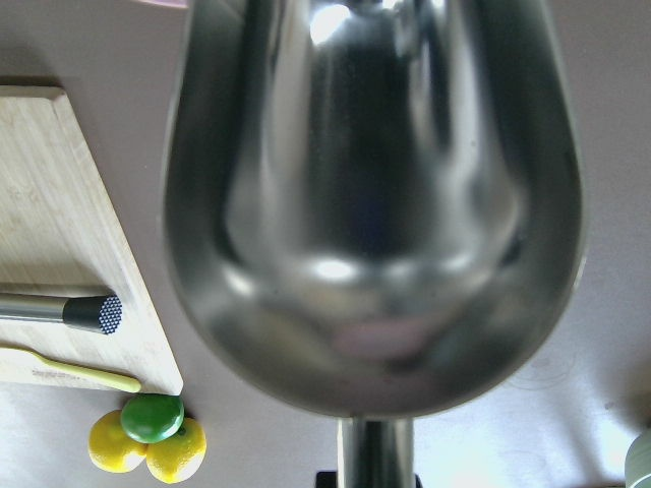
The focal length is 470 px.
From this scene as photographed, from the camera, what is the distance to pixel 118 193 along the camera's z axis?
1.100 ft

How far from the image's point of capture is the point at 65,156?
298 millimetres

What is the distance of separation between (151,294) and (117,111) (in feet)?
0.566

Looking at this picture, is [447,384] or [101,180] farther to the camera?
[101,180]

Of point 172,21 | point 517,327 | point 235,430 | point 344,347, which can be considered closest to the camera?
point 344,347

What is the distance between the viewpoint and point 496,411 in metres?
0.479

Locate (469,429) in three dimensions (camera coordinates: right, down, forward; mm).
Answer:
(154, 203, 509)

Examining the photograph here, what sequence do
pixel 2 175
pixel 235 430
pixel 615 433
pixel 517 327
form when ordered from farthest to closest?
pixel 235 430 > pixel 615 433 > pixel 2 175 > pixel 517 327

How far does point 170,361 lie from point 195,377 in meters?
0.043

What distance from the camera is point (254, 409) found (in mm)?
523

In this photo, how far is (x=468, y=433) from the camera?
514mm

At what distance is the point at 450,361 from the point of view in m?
0.141

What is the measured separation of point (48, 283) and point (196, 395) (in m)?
0.208

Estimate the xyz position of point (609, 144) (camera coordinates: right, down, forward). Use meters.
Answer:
(0.166, -0.057, 0.276)

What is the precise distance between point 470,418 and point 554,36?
390mm

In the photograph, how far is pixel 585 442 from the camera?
1.657ft

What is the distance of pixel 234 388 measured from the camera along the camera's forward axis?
1.639 feet

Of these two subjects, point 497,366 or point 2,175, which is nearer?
point 497,366

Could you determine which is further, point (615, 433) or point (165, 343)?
point (615, 433)

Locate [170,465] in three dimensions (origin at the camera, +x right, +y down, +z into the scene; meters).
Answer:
(-0.170, 0.242, 0.510)

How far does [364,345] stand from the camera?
136 mm

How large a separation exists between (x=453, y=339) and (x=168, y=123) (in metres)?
0.219
